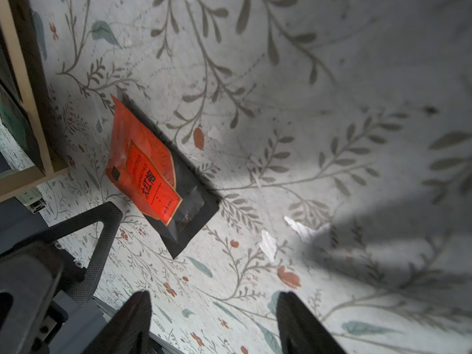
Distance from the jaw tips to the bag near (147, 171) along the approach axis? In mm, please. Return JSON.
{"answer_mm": 69}
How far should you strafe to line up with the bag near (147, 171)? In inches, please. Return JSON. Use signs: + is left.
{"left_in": 1.8}
